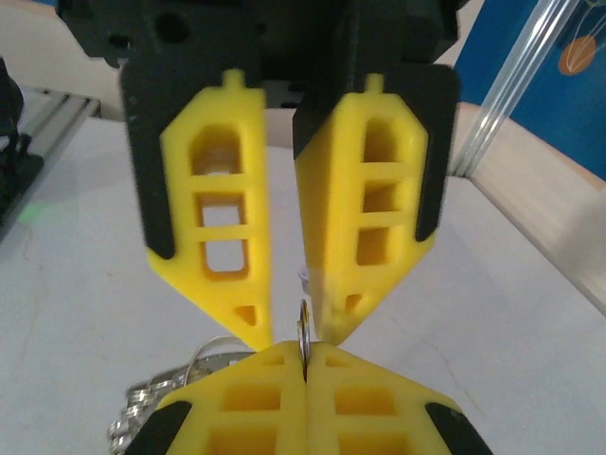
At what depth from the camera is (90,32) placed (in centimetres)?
8.6

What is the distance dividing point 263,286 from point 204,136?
0.035 m

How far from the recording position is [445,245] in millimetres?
532

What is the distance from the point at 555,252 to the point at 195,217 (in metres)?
0.687

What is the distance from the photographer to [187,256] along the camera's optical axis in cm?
7.8

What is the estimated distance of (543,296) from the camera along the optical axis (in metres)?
0.494

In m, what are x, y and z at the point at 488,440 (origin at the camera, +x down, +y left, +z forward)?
(0.175, -0.154, 0.304)

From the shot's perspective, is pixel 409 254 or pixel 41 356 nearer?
pixel 409 254

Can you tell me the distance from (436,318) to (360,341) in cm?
10.7

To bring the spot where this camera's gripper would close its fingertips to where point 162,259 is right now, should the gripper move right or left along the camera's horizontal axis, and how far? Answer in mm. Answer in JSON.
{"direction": "left", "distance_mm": 30}

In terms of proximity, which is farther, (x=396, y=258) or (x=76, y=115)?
(x=76, y=115)

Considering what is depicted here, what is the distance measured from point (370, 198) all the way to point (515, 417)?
0.340 metres

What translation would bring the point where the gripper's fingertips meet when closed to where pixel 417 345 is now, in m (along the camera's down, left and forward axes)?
(0.083, -0.113, 0.272)

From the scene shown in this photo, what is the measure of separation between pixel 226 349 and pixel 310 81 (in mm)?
254

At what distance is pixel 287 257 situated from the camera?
421 millimetres

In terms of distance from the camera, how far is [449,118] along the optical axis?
81mm

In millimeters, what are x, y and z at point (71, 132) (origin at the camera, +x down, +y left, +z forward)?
(-133, 320, 514)

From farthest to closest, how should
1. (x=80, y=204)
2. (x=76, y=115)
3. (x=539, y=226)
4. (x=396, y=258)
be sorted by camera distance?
(x=539, y=226)
(x=76, y=115)
(x=80, y=204)
(x=396, y=258)

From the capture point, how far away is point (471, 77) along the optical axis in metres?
0.701

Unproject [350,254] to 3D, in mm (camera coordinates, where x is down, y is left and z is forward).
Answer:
(6, -12, 87)

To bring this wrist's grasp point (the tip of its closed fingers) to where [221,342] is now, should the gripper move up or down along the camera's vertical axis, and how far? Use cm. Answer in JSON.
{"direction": "down", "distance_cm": 6.3}

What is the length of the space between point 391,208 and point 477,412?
1.035 feet

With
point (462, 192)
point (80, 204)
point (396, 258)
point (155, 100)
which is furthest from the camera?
point (462, 192)

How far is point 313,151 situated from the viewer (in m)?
0.105

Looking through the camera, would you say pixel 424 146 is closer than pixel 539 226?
Yes

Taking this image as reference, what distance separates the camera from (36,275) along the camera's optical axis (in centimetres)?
31.6

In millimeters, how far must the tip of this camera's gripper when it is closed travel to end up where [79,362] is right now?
246
